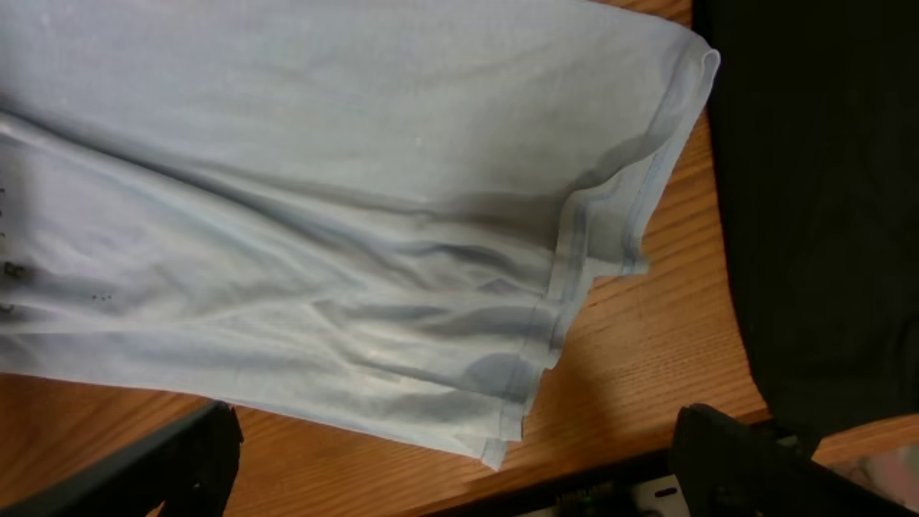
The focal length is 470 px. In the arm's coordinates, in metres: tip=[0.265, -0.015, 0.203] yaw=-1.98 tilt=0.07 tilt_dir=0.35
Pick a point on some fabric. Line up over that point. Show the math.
Fabric: pixel (333, 185)
Spot straight below the gripper: (473, 187)
Gap right in the image: about -0.089 m
Gap up in the image: about -0.001 m
Image right, in the arm's axes = (cos(yaw), sin(yaw)) = (cos(-1.98), sin(-1.98)) = (-0.398, -0.917)
Image up, in the arm's axes = (-sin(yaw), cos(yaw)) = (0.917, -0.398)
Move = gap right * image right + gap up * image up = -0.089 * (-0.398, -0.917) + (-0.001) * (0.917, -0.398) = (0.035, 0.082) m
Target = tip + move = (0.265, -0.015) + (0.035, 0.082) = (0.300, 0.067) m
Length of the move = sqrt(0.035^2 + 0.082^2) = 0.089 m
Lined up before moving (within 0.02 m)? 0.089 >= 0.02, so no
